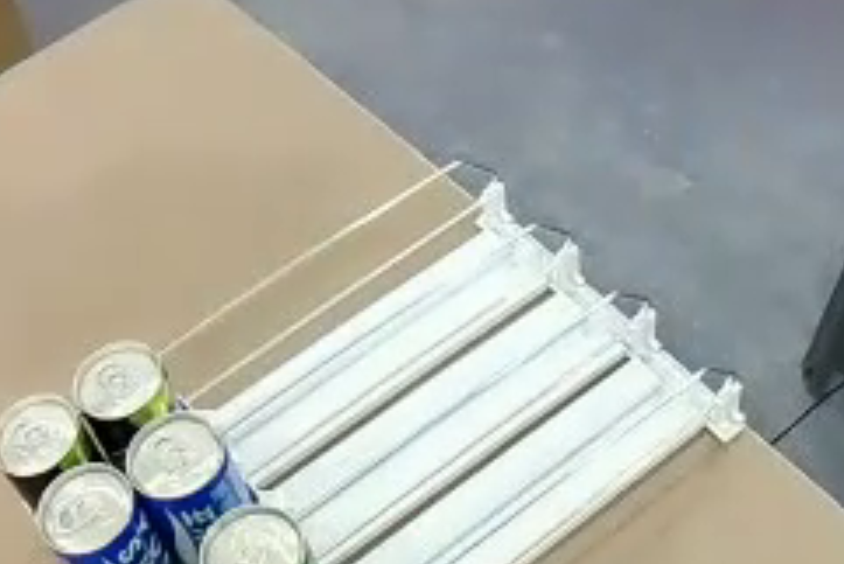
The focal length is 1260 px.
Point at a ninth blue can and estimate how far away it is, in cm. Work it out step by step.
Pixel: (187, 474)
Endpoints: (155, 425), (213, 521)
Apparent span = √((213 - 155)² + (521 - 425)²) = 112 px
Real span ≈ 5.8 cm
Depth = focal length · real span / apparent span = 1260 · 5.8 / 112 = 65.2 cm
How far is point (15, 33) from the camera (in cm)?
198.4
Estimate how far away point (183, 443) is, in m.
0.617
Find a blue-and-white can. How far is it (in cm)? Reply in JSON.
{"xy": [92, 520], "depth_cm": 59.1}
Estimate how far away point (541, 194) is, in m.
2.105
